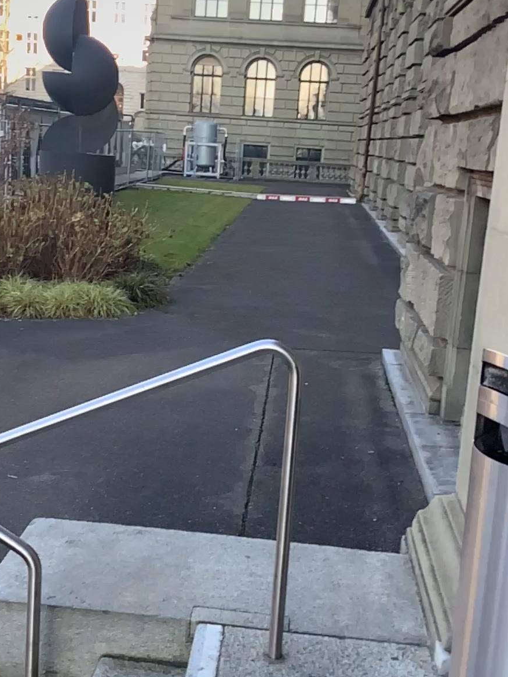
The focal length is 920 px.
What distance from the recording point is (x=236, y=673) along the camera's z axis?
274cm

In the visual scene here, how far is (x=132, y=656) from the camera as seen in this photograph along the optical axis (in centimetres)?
304

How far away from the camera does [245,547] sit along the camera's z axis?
3576mm

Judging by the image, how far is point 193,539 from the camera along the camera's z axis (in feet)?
11.8

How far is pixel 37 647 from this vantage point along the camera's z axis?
9.99 feet

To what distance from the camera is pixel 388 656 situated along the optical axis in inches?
114
